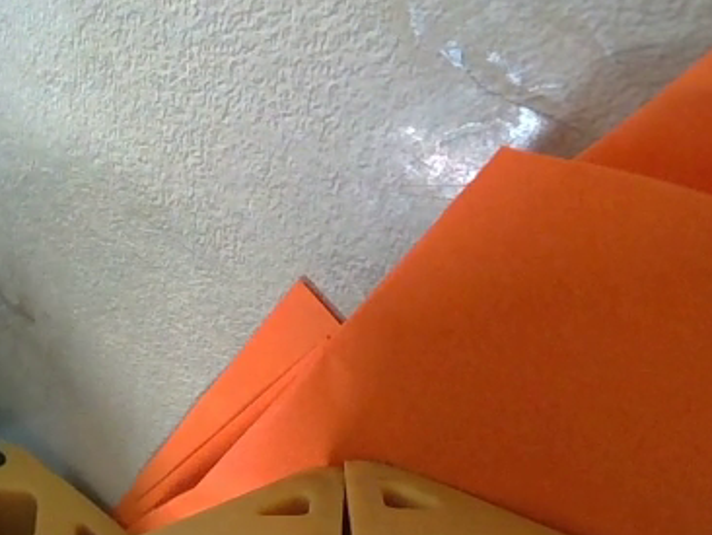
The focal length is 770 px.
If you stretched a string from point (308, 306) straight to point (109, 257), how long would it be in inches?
about 1.4 inches
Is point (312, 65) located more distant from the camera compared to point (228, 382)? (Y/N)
N
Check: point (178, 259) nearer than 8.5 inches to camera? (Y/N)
Y
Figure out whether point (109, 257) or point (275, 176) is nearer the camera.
point (275, 176)
